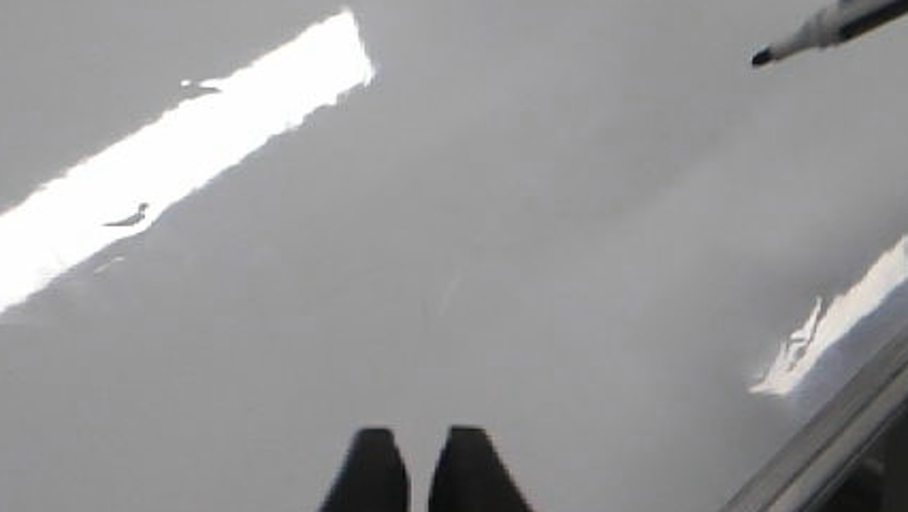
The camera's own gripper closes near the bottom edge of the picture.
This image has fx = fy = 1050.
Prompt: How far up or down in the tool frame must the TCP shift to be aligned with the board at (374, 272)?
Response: Down: 9.2cm

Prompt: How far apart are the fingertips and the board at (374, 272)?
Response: About 28.5cm

